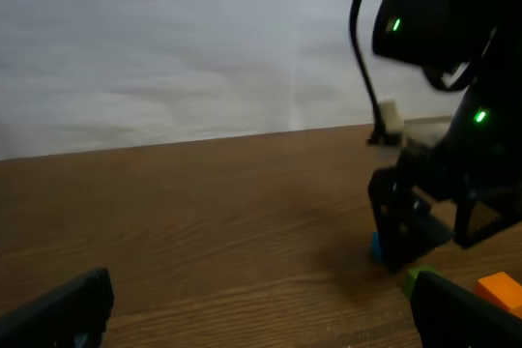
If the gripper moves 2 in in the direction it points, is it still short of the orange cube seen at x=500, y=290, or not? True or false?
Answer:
true
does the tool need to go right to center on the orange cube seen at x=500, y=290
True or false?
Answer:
true
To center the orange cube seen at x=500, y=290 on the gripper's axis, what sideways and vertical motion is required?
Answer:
right by 7.1 in / down by 4.3 in
